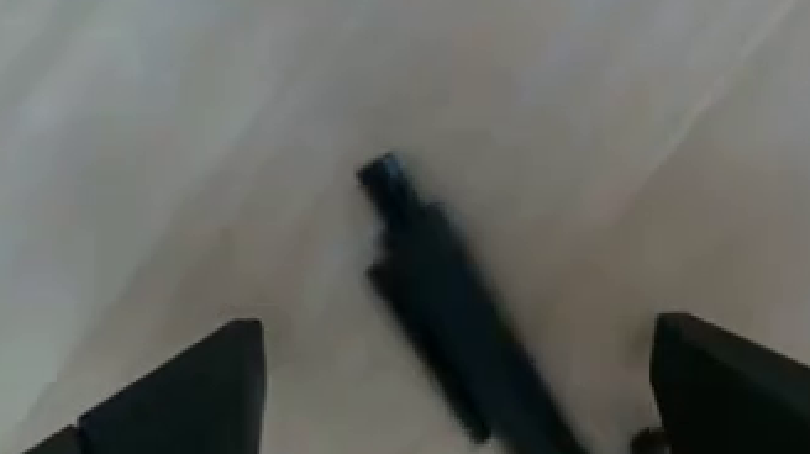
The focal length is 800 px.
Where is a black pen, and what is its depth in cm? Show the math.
Pixel: (509, 391)
Edge pixels: (472, 434), (549, 389)
Size in pixels = √((549 − 472)² + (434 − 389)²) = 89 px
Real size ≈ 1.2 cm
Depth = focal length × real size ÷ size in pixels = 800 × 1.2 ÷ 89 = 10.8 cm
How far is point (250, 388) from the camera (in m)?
0.097
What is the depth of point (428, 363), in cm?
10.8
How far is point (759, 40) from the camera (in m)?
0.101
